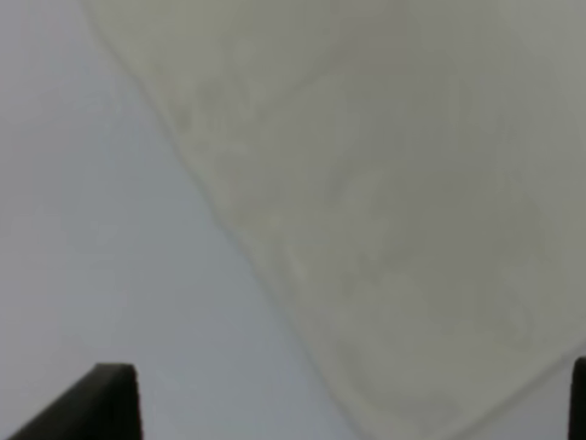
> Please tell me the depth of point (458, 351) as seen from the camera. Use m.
0.31
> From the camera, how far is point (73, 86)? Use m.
0.33
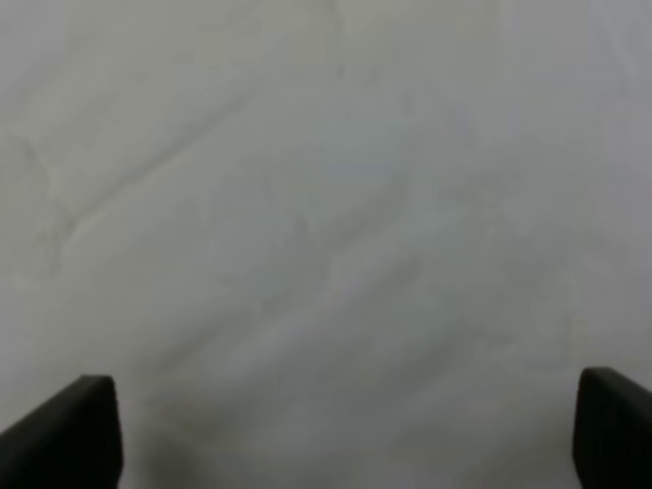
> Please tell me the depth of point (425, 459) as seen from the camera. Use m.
0.14
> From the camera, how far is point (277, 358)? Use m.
0.15
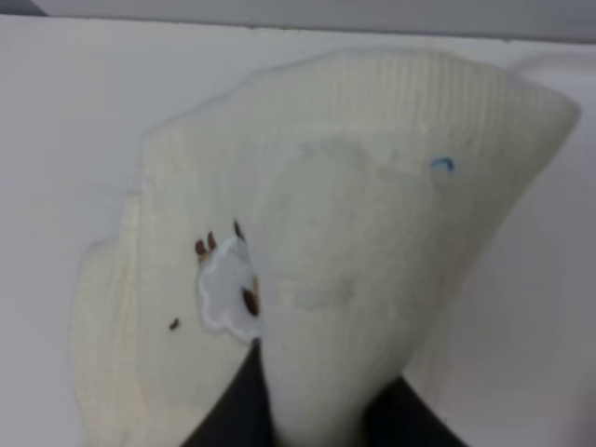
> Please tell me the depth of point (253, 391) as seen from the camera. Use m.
0.09
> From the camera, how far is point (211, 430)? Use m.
0.08
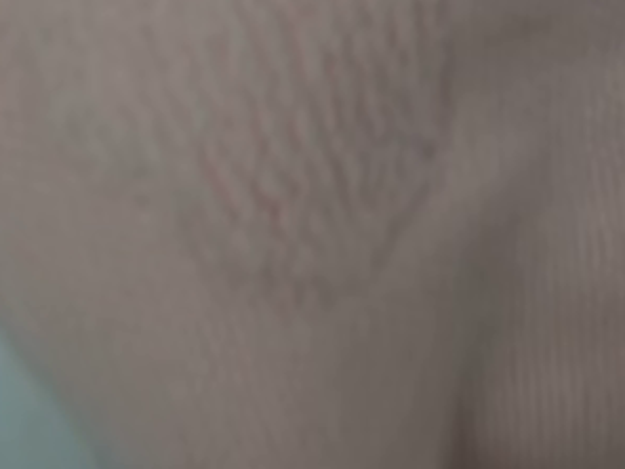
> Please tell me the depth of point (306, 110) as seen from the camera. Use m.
0.11
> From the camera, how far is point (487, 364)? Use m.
0.11
